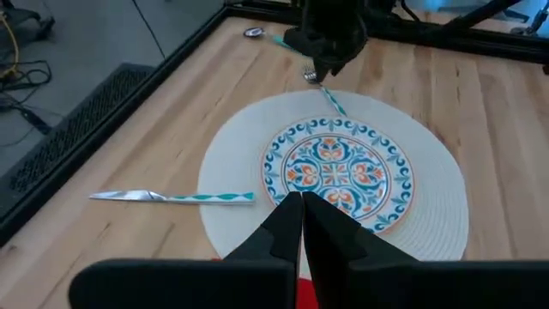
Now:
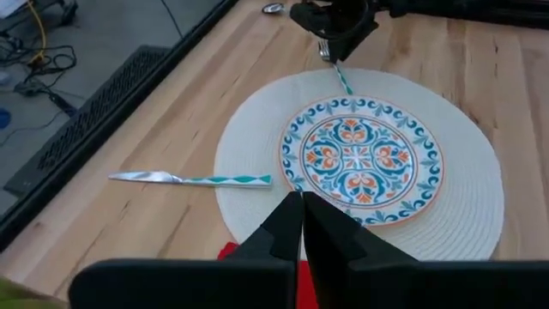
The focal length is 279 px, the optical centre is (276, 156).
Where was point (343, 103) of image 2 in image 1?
[322, 123]
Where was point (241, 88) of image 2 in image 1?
[224, 108]
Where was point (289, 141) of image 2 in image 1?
[271, 159]
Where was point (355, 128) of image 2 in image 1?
[333, 146]
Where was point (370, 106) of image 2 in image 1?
[346, 125]
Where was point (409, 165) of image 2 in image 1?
[383, 181]
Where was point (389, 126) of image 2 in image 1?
[364, 144]
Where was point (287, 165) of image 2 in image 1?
[269, 182]
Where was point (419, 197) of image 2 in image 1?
[393, 211]
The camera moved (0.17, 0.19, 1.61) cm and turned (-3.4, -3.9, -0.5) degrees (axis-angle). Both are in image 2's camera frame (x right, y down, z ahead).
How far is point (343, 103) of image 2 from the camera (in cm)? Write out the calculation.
In image 1: (322, 123)
Lens distortion: small
Without the rotation = (322, 123) rotated by (3.4, 3.9, 0.5) degrees = (343, 106)
Shift in y = 106 - 103 = 3 px, too small to triangulate
Depth ≈ 41.8 cm
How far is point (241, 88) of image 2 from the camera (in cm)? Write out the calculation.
In image 1: (224, 108)
Lens distortion: small
Without the rotation = (224, 108) rotated by (3.4, 3.9, 0.5) degrees = (243, 91)
Shift in y = 91 - 88 = 3 px, too small to triangulate
Depth ≈ 47.5 cm
